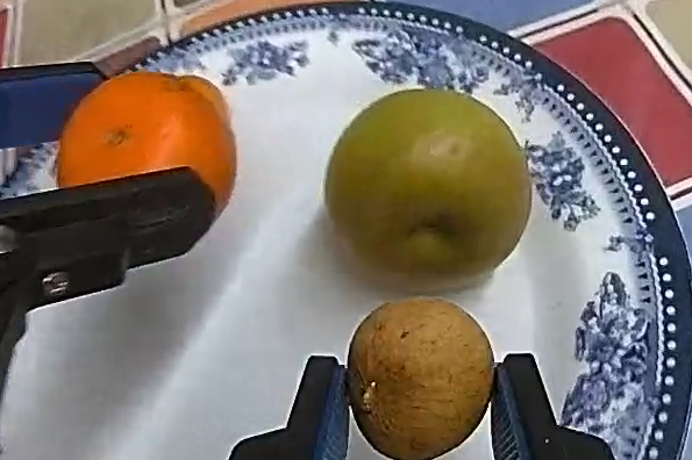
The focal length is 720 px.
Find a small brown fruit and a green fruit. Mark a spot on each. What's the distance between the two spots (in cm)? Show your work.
Small brown fruit: at (418, 388), depth ≈ 10.9 cm
Green fruit: at (423, 178), depth ≈ 15.6 cm
Gap across the image ≈ 3.3 cm
Depth gap = 15.6 − 10.9 = 4.7 cm
Total distance = √(gap across the image² + depth gap²) = √(3.3² + 4.7²) = 5.7 cm
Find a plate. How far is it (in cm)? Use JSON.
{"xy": [133, 388], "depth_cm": 18.1}
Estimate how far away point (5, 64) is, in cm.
28.1
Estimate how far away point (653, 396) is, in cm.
14.9
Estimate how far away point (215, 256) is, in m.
0.201
